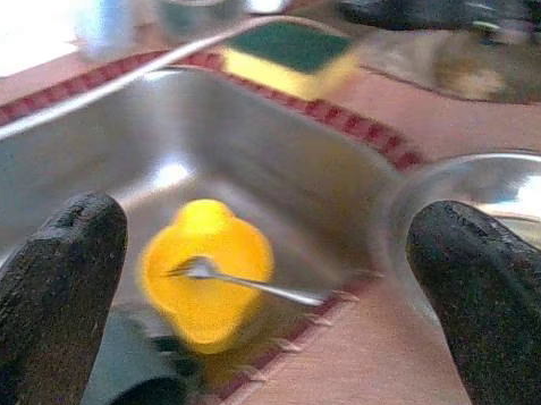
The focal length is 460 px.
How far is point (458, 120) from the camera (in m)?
0.324
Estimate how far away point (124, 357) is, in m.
0.299
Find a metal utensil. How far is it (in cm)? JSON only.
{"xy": [199, 268], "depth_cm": 37.8}
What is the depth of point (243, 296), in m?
0.350
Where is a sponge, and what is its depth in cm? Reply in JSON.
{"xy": [304, 61], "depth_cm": 36.8}
